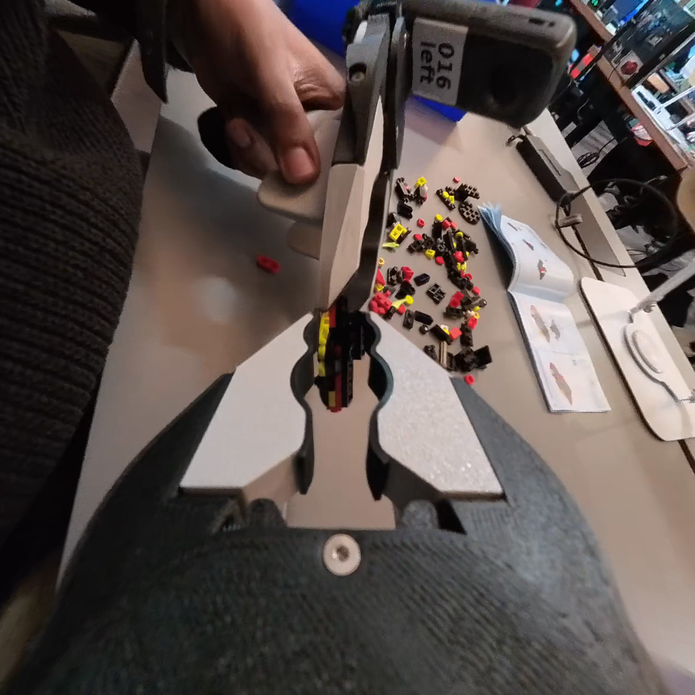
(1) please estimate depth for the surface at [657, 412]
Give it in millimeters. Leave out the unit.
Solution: 385
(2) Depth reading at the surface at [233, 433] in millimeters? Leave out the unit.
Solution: 75
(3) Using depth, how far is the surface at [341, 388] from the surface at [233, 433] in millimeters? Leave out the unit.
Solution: 76
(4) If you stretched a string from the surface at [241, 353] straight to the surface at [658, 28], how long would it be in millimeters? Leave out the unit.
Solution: 2424
